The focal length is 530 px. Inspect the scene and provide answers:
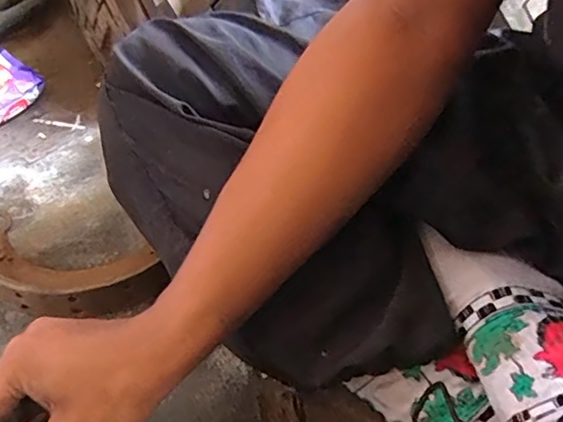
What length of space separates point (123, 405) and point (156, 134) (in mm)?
198

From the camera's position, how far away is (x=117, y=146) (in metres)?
0.423

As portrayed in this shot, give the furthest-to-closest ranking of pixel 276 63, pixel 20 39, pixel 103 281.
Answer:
pixel 20 39 > pixel 103 281 > pixel 276 63

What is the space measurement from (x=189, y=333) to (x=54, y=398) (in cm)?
8.2

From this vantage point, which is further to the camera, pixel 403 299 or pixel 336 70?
pixel 403 299

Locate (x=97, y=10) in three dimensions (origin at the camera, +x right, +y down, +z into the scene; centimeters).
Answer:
(-22.8, -24.8, 65.1)

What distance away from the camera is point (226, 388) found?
41.7cm

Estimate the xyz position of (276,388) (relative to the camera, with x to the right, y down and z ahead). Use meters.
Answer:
(-0.005, 0.142, 0.423)

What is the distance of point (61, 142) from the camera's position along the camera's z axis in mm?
656

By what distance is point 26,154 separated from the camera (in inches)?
25.06

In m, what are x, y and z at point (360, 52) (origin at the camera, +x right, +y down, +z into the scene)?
(0.043, -0.090, 0.319)

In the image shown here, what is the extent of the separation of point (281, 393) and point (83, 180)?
1.135 feet

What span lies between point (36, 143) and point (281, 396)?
0.454 metres

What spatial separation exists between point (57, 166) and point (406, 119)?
451 mm

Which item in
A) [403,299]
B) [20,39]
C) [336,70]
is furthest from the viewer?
[20,39]

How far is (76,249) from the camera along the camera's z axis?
523mm

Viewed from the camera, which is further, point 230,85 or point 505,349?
point 230,85

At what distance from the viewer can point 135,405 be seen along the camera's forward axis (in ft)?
0.928

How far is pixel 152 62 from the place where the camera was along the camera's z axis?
0.399 metres

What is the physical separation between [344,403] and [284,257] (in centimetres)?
16.5

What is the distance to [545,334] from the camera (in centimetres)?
33.5

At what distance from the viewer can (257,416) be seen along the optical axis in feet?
1.333

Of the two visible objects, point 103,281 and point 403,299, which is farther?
point 103,281
